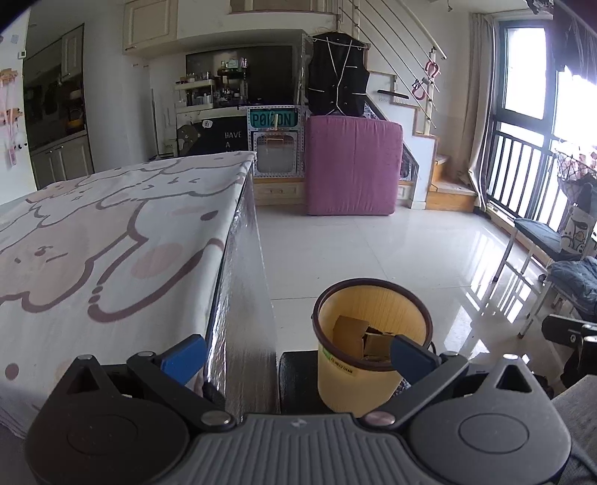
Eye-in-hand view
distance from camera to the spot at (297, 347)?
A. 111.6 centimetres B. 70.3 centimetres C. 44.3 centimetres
A
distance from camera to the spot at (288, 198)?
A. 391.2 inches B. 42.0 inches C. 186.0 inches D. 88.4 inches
D
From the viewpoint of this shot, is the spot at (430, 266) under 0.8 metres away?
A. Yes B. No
B
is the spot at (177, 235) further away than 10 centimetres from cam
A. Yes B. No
A
